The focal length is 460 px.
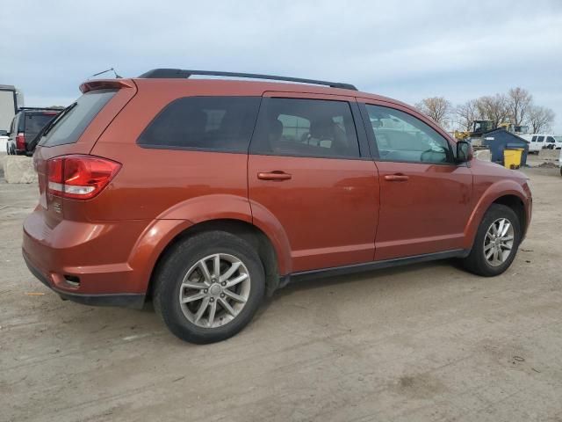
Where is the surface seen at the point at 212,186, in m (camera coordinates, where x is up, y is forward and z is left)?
(0.16, 3.06, 0.46)

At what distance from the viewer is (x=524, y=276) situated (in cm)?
484

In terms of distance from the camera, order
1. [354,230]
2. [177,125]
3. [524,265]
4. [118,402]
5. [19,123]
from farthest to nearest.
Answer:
[19,123] > [524,265] > [354,230] > [177,125] > [118,402]

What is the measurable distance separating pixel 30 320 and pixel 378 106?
3.34 meters

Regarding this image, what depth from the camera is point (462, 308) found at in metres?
3.94

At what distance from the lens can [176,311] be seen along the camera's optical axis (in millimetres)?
3031

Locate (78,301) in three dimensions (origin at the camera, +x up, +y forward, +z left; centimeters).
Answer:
(-56, 287, 127)

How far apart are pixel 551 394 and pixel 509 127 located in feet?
158

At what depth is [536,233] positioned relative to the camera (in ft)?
22.6

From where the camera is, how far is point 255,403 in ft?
8.48

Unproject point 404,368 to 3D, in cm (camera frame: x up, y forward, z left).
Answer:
(-101, 294, -79)

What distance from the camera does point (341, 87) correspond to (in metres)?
3.98

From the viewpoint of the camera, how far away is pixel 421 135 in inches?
166

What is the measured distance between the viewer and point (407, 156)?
4.06 m

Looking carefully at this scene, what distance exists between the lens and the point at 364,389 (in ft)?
8.89

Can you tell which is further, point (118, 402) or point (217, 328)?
point (217, 328)

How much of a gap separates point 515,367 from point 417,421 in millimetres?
959

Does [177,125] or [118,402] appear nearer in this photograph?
[118,402]

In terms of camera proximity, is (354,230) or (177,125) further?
(354,230)

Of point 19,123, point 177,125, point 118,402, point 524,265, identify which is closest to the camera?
point 118,402

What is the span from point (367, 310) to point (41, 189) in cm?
269

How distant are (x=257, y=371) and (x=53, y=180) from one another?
1.77m

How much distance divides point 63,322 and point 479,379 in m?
3.00
